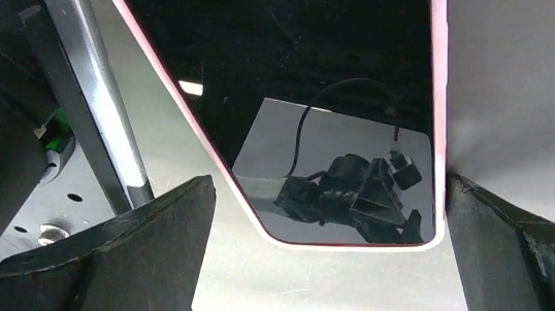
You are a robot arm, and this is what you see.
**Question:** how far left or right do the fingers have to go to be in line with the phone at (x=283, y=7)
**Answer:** left 0.010m

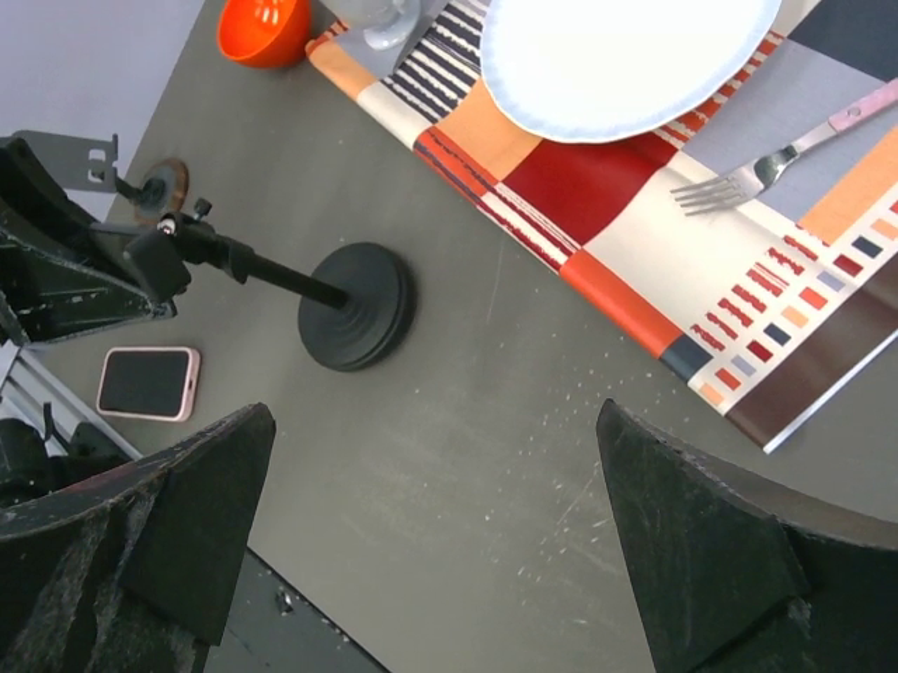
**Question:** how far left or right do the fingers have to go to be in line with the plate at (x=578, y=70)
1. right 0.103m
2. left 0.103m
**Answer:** 1.

